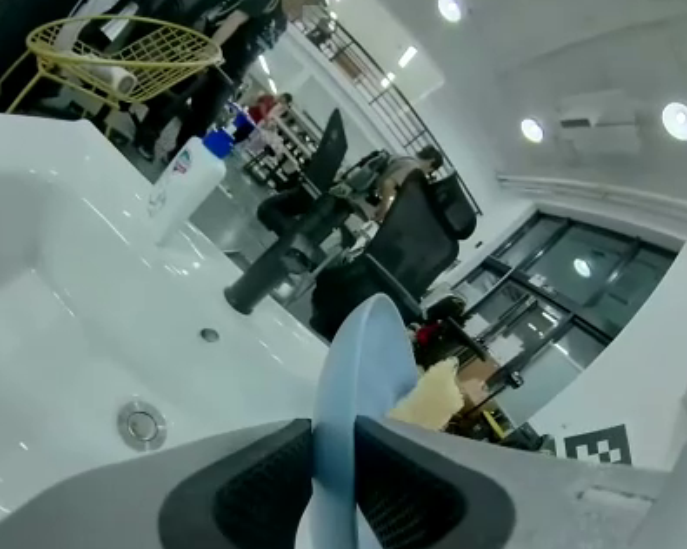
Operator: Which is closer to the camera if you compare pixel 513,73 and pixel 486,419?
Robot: Pixel 486,419
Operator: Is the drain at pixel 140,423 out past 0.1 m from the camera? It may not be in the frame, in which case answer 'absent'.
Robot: Yes
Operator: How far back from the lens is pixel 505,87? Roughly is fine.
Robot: Approximately 4.3 m
